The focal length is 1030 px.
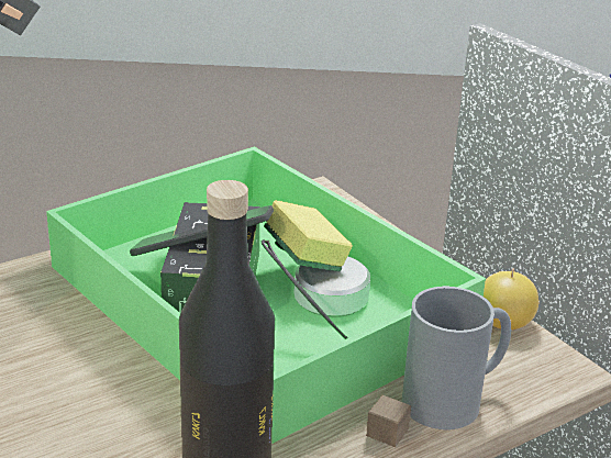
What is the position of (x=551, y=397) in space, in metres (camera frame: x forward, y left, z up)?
(1.039, -0.247, -0.169)

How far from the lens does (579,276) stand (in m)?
1.442

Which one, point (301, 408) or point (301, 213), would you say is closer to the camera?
point (301, 408)

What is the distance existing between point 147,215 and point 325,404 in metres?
0.396

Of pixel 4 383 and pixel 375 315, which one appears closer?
pixel 4 383

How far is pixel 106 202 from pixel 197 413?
0.464 metres

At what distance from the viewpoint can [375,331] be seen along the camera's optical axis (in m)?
0.997

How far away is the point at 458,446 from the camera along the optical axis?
0.969 meters

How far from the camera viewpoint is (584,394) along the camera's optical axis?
1.046 metres

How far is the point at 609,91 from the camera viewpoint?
131.6cm

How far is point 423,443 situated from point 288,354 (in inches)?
7.17

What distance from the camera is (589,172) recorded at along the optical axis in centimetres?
137.9

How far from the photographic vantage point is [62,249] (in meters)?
1.175

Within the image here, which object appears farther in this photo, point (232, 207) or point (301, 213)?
point (301, 213)

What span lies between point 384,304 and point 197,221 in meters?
0.233

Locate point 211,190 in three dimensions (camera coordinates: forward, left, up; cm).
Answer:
(75.1, 6.9, 2.8)

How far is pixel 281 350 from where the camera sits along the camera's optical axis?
1084 millimetres
